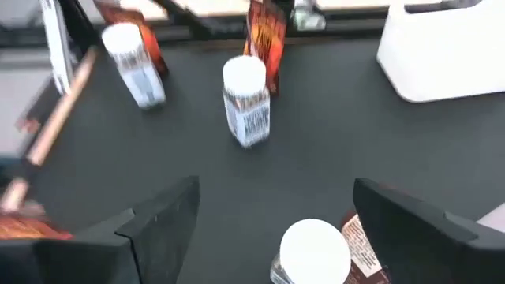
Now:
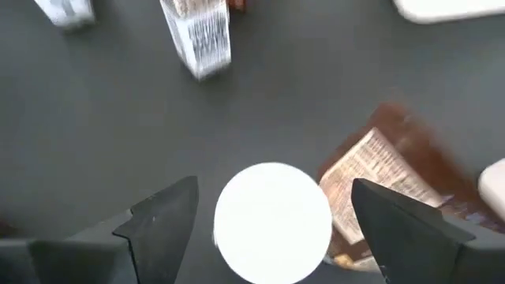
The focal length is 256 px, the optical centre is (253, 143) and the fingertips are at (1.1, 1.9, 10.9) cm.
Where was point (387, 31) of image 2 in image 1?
[388, 109]
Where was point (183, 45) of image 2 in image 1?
[237, 126]
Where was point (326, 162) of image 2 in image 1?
[344, 216]
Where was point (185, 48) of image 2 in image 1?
[238, 128]
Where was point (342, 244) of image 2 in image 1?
[360, 277]
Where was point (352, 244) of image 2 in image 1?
[368, 276]
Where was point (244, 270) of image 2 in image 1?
out of view
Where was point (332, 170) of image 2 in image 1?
[350, 222]
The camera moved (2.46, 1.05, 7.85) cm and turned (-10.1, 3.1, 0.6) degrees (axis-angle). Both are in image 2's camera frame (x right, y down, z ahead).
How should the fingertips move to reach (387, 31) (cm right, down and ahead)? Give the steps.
Match in image 1: (388, 109)
Lens distortion: small
With the camera's turn undone = (388, 109) rotated by (10.1, -3.1, -0.6) degrees = (375, 62)
Parallax in y = 62 - 31 = 31 px
Pixels from centre = 62 - 143 = -81 px
Depth = (focal length * move down - pixels from centre * move ahead) / parallax = (256 * 1.05 - (-81) * 7.85) / 31 = (268.8 - (-635.85)) / 31 = 904.65 / 31 = 29.2 cm
Right of the camera: about 15.4 cm
Down from the camera: about -13.0 cm
Offset = (right, down, depth) - fingertips = (15.4, -13.0, 29.2) - (1.1, 1.9, 10.9) = (14.3, -14.9, 18.3) cm
Between the fingers? no
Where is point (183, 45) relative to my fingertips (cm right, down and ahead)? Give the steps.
Match in image 1: (237, 126)
Lens distortion: small
With the camera's turn undone = (237, 126) rotated by (10.1, -3.1, -0.6) degrees = (222, 80)
Parallax in x = 222 - 183 = 39 px
Pixels from centre = 222 - 253 = -31 px
Depth = (focal length * move right - pixels from centre * move ahead) / parallax = (256 * 2.46 - (-31) * 7.85) / 39 = (629.76 - (-243.35)) / 39 = 873.11 / 39 = 22.4 cm
Right of the camera = (x - centre x) * depth / focal length = (183 - 253) * 22.4 / 256 = -6.1 cm
Down from the camera = (y - centre y) * depth / focal length = (45 - 143) * 22.4 / 256 = -8.6 cm
Offset = (right, down, depth) - fingertips = (-6.1, -8.6, 22.4) - (1.1, 1.9, 10.9) = (-7.2, -10.5, 11.5) cm
Between the fingers? no
